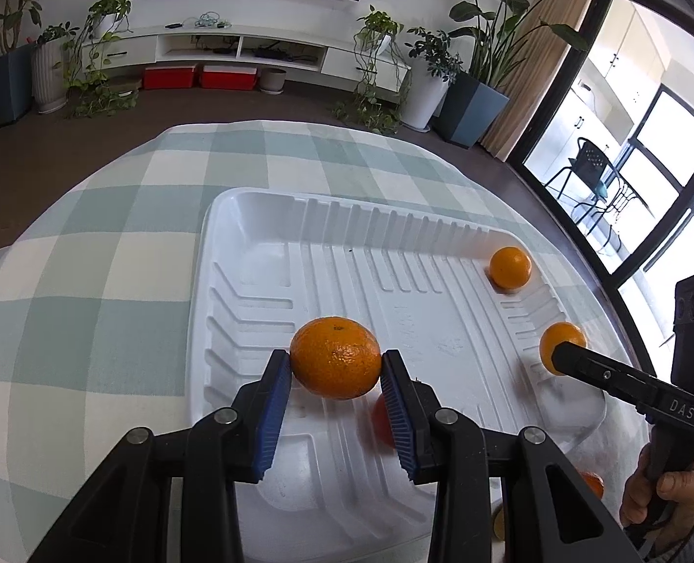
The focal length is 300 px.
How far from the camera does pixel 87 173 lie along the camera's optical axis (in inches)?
28.89

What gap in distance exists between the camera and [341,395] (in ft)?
0.360

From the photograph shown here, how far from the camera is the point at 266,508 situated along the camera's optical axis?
0.306 feet

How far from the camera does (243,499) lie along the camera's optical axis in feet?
0.302

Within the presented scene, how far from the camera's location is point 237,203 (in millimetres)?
164

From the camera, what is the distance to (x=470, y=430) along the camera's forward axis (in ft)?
0.224

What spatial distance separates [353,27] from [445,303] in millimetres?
1906

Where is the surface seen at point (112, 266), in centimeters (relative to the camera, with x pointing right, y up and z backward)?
(-13.2, 0.8, -13.2)

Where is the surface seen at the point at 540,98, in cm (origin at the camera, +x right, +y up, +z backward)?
(142.8, 132.9, -155.1)

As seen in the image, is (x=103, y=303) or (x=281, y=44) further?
(x=281, y=44)

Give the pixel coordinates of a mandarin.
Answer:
[335, 356]

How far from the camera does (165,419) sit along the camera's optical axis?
0.101 m

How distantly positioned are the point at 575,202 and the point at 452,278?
2.626m

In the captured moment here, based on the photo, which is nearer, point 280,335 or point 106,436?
point 106,436

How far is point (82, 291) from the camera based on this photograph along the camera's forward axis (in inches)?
4.54

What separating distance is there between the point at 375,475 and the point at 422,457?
0.067 meters

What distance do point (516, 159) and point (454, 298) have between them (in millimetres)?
2532

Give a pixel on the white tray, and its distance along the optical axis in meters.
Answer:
(228, 242), 0.155 meters
